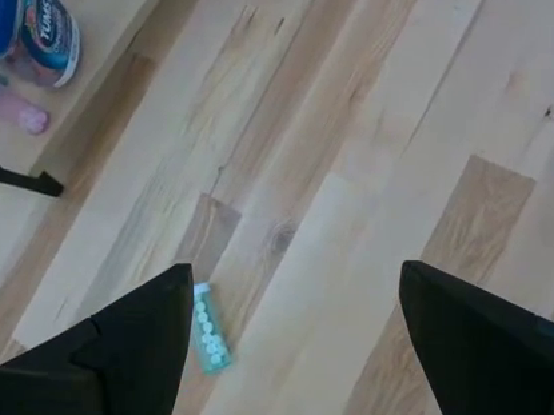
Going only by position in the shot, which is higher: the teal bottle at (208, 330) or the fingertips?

The fingertips are higher in the shot.

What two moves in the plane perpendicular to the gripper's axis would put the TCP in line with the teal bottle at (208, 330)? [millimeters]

To center the teal bottle at (208, 330) on the tool axis, the gripper moves 46 millimeters left and 140 millimeters down.

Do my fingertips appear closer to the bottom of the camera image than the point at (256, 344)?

No.

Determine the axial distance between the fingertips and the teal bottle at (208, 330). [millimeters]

About 175 millimeters, forward only.

